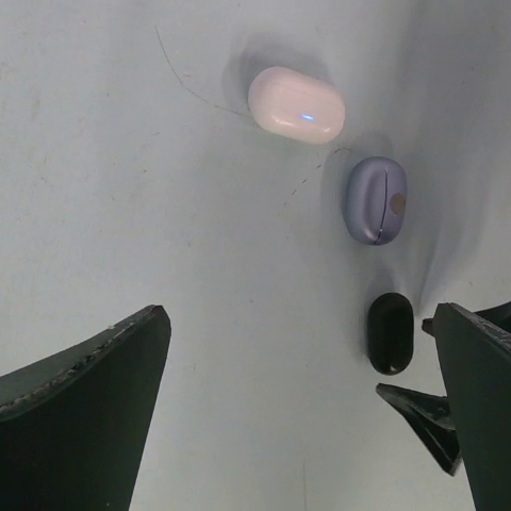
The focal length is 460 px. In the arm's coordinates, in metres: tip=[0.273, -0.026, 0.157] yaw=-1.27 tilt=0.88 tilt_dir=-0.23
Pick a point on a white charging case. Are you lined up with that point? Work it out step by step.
White charging case: pixel (297, 109)
Going straight down, the gripper lands at: (174, 257)
Gap right in the image: about 0.072 m
Gap up in the image: about 0.088 m
Image right, in the arm's axes = (cos(yaw), sin(yaw)) = (cos(-1.27), sin(-1.27)) = (0.296, -0.955)
Image up, in the arm's axes = (-sin(yaw), cos(yaw)) = (0.955, 0.296)
Move = gap right * image right + gap up * image up = 0.072 * (0.296, -0.955) + 0.088 * (0.955, 0.296) = (0.105, -0.043) m
Target = tip + move = (0.273, -0.026) + (0.105, -0.043) = (0.378, -0.069) m
Distance to move = sqrt(0.105^2 + (-0.043)^2) = 0.113 m
Lined up (within 0.02 m)? 0.113 >= 0.02, so no
